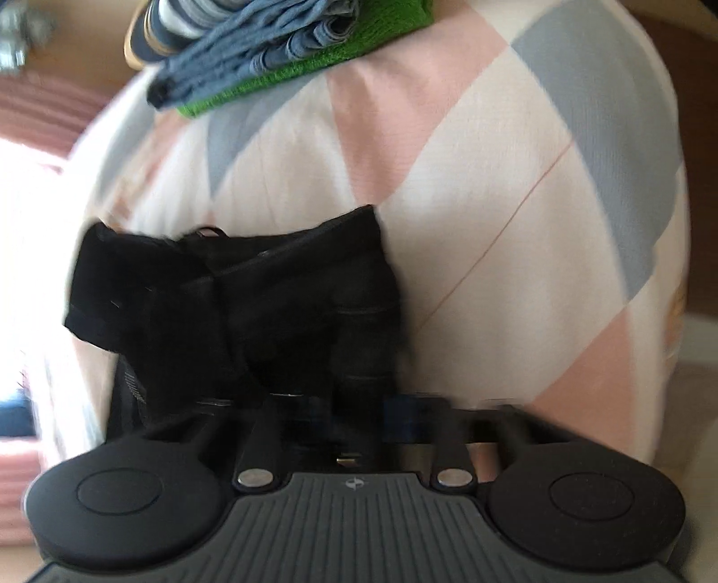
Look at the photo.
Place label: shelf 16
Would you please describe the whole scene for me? The photo looks down at a bed-like surface covered in fabric with pink, grey and cream shapes. A dark, crumpled piece of cloth lies near the middle, and a small stack of folded fabric, including blue and green pieces, sits near the top. Part of a black gripper shows along the bottom edge.
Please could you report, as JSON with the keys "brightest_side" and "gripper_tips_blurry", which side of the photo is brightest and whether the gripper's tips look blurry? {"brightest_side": "left", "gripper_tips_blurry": true}
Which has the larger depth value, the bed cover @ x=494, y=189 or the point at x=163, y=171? the point at x=163, y=171
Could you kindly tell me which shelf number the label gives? The label gives shelf number 16.
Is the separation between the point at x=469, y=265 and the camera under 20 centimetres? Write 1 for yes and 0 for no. 1
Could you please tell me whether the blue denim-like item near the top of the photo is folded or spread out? The blue denim-like item is folded.
